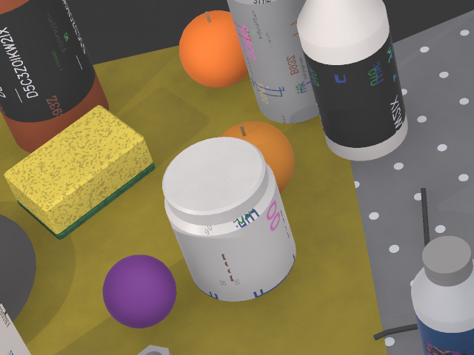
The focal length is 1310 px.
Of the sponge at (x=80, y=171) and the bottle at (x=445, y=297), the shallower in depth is the bottle.
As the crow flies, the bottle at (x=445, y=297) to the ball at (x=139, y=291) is 231 millimetres.
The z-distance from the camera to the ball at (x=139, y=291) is 927 millimetres.
